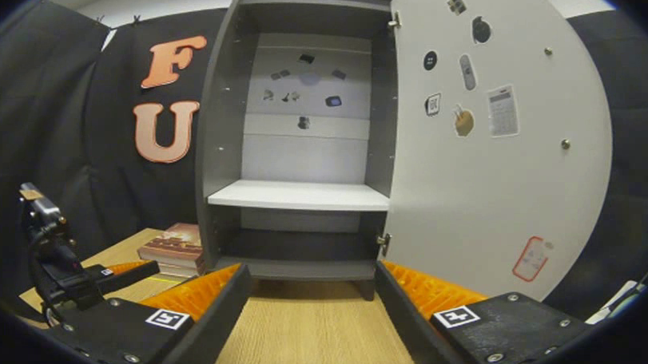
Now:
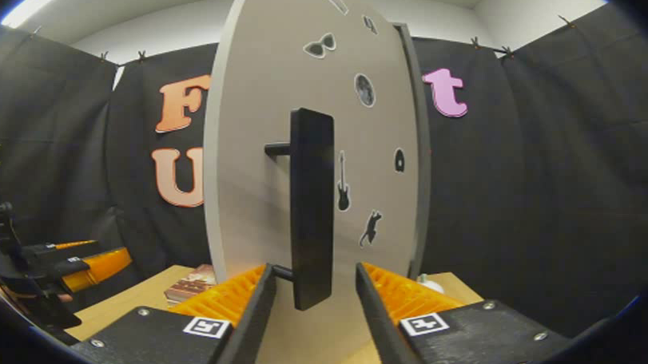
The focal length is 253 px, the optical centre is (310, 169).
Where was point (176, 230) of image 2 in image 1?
[150, 189]
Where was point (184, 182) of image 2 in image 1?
[164, 136]
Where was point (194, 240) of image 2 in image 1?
[169, 201]
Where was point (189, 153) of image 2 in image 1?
[173, 107]
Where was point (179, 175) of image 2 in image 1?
[159, 129]
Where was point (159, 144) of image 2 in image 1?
[142, 99]
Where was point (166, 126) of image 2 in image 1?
[152, 82]
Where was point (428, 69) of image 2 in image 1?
hidden
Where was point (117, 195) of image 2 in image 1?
[93, 152]
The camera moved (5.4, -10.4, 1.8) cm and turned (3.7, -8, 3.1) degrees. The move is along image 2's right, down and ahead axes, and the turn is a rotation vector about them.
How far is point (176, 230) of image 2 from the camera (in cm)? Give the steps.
Same point in image 1: (150, 189)
Lens distortion: too large to triangulate
Depth ≈ 88.4 cm
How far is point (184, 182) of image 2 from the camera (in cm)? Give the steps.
Same point in image 1: (164, 136)
Lens distortion: too large to triangulate
Depth ≈ 88.2 cm
